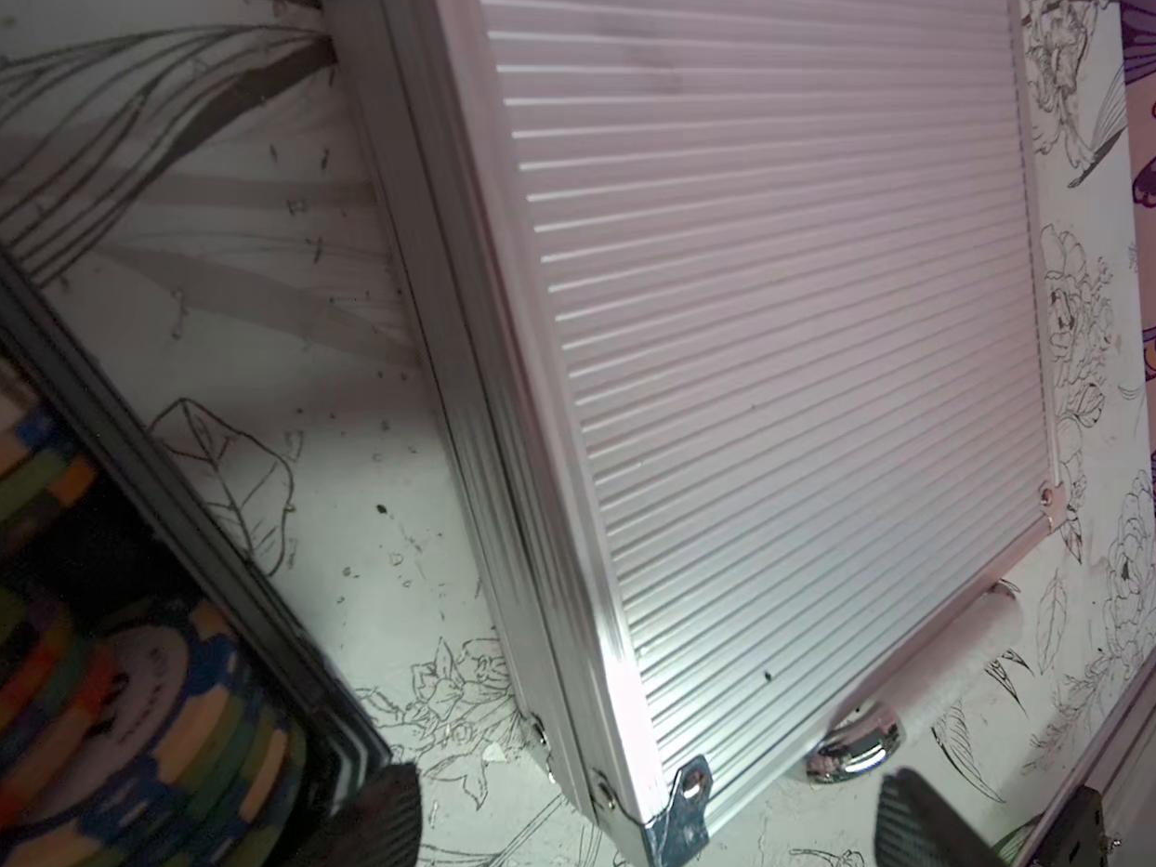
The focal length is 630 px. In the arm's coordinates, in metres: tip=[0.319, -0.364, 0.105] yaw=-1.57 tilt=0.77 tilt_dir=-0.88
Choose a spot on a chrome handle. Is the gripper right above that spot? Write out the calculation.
Chrome handle: at (860, 744)
Spot straight below the gripper: (452, 648)
Error right in the picture ≈ 0.085 m
Error up in the picture ≈ -0.024 m
Picture right, in the arm's axes = (cos(yaw), sin(yaw)) = (cos(-1.57), sin(-1.57)) = (0.001, -1.000)
Picture up, in the arm's axes = (-sin(yaw), cos(yaw)) = (1.000, 0.001)
Move = error right × picture right + error up × picture up = 0.085 × (0.001, -1.000) + (-0.024) × (1.000, 0.001) = (-0.024, -0.085) m
New position = tip + move = (0.319, -0.364) + (-0.024, -0.085) = (0.295, -0.449) m
Length of the move = √((-0.024)² + (-0.085)²) = 0.088 m
Lined up (within 0.02 m)? 0.088 ≥ 0.02, so no
